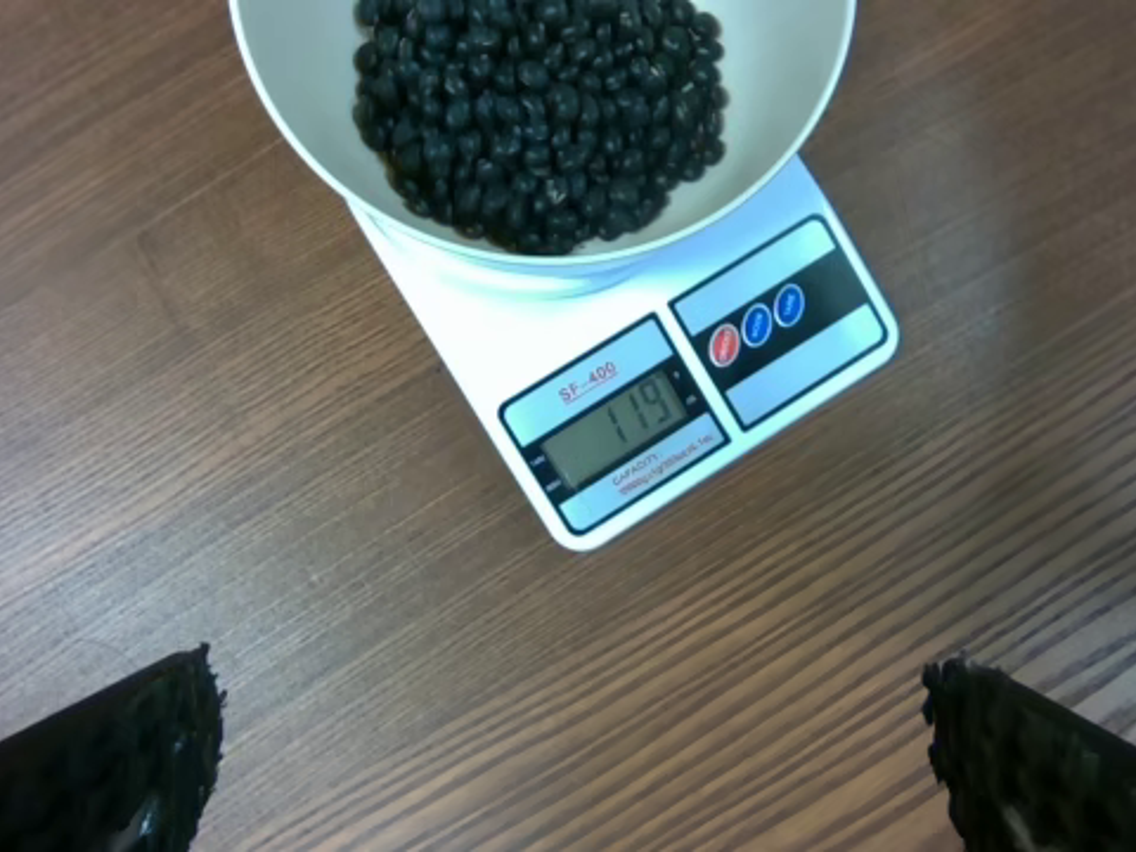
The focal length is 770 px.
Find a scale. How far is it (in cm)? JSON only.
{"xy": [630, 379], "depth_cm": 27.8}
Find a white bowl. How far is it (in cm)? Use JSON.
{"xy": [299, 34], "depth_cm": 22.5}
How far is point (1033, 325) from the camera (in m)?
0.310
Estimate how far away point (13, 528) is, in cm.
28.2
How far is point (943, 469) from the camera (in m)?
0.304
